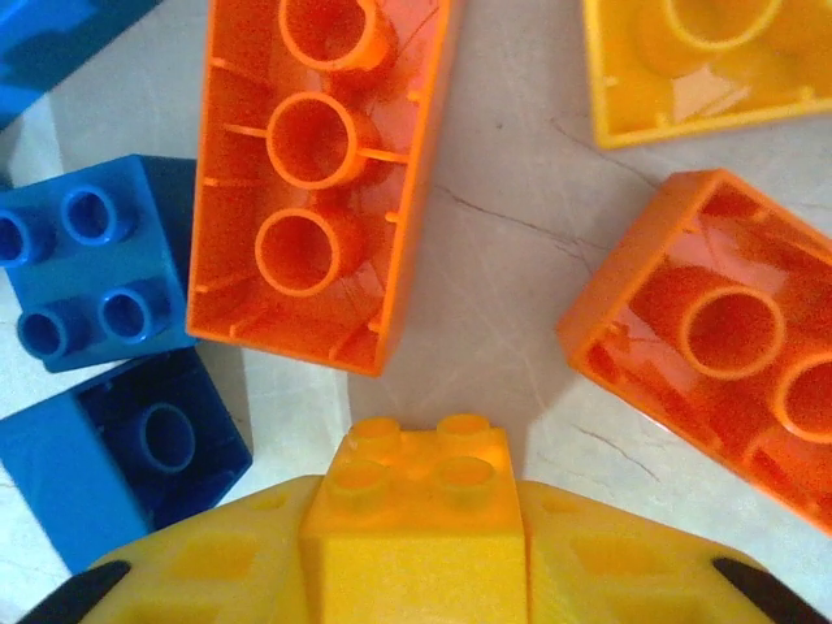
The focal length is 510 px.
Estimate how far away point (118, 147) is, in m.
0.098
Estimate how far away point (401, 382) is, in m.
0.100
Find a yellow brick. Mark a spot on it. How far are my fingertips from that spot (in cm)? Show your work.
Where the fingertips would meet: pixel (418, 506), depth ~ 9.3 cm
Yellow brick: pixel (414, 501), depth ~ 7.3 cm
Ahead = object depth - fingertip depth = 7.3 - 9.3 = -2.0 cm
Right of the fingertips ~ -0.1 cm
Down from the fingertips ~ -0.8 cm
Straight-line distance = sqrt(ahead**2 + right**2 + down**2) = sqrt((-2.0)**2 + (-0.1)**2 + (-0.8)**2) = 2.2 cm
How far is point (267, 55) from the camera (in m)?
0.081
